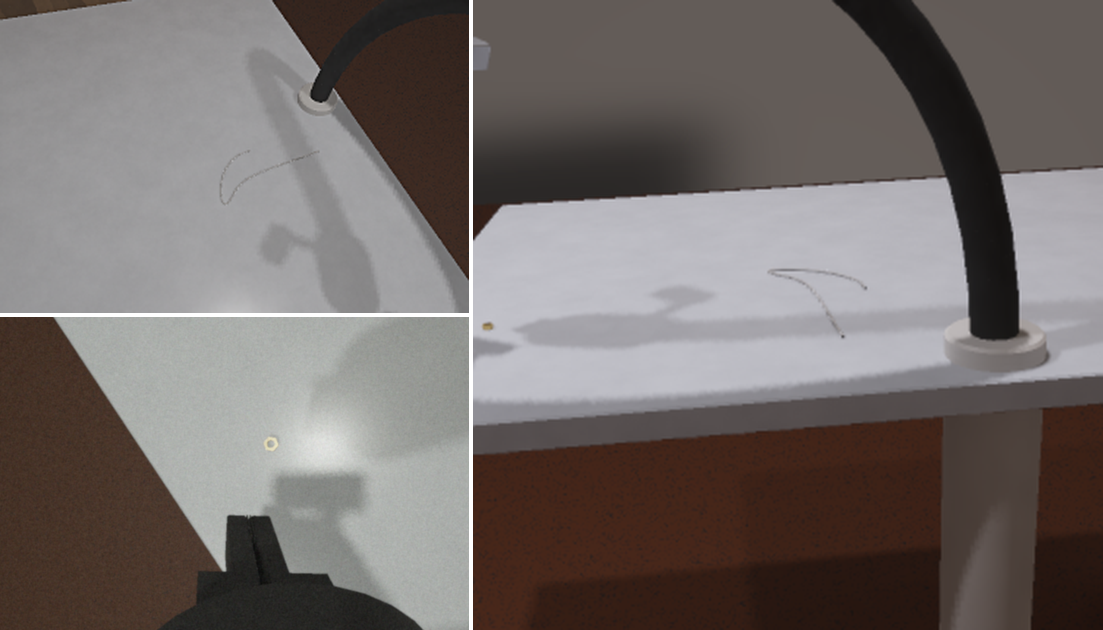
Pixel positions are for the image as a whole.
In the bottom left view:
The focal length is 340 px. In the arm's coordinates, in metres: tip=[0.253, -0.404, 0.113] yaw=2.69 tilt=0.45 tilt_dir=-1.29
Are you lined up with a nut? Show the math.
Nut: pixel (271, 439)
Spot straight below the gripper: (277, 506)
Offset right in the picture ≈ -0.006 m
Offset up in the picture ≈ 0.052 m
Picture right, in the arm's axes = (cos(yaw), sin(yaw)) = (cos(2.69), sin(2.69)) = (-0.900, 0.436)
Picture up, in the arm's axes = (-sin(yaw), cos(yaw)) = (-0.436, -0.900)
Move = offset right × picture right + offset up × picture up = -0.006 × (-0.900, 0.436) + 0.052 × (-0.436, -0.900) = (-0.017, -0.049) m
Goal = tip + move = (0.253, -0.404) + (-0.017, -0.049) = (0.236, -0.453) m
Length of the move = √((-0.017)² + (-0.049)²) = 0.052 m
Lined up (within 0.02 m)? 0.052 ≥ 0.02, so no
